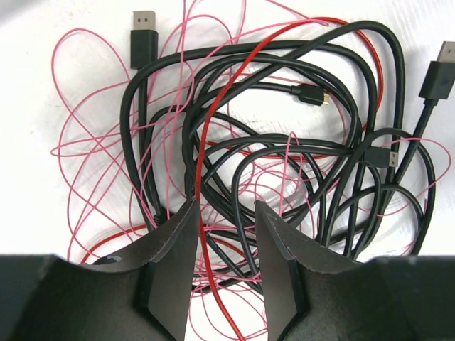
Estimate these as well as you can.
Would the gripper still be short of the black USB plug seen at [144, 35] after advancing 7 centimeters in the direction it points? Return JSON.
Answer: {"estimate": true}
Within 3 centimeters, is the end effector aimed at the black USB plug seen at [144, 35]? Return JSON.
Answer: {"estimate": false}
